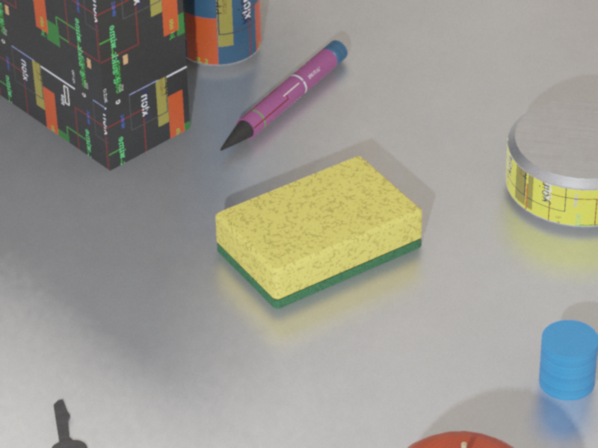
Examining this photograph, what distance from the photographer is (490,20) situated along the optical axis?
4.686 feet

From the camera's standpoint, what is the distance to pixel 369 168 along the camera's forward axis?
126.4 cm

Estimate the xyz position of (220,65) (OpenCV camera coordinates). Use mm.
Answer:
(-49, -98, 1386)

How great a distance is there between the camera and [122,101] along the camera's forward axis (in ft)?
4.230

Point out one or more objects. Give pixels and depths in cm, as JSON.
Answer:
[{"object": "sponge", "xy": [318, 231], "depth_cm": 122.0}, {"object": "cylinder", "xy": [568, 360], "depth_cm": 113.4}]

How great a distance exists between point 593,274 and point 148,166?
0.885ft

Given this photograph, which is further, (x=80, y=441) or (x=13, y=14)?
(x=13, y=14)

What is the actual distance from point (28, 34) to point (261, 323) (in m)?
0.240

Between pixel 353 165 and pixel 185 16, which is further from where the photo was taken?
pixel 185 16

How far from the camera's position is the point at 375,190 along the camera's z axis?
124.7 centimetres

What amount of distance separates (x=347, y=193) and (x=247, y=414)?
0.525 feet

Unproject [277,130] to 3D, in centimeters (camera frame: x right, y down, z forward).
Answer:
(-1.3, -5.6, 133.9)

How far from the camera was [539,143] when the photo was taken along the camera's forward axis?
4.153ft

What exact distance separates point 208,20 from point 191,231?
0.535ft

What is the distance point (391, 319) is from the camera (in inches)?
47.38

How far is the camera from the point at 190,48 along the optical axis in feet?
4.543

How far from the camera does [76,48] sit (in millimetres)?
1276

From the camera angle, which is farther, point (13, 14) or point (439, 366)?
point (13, 14)
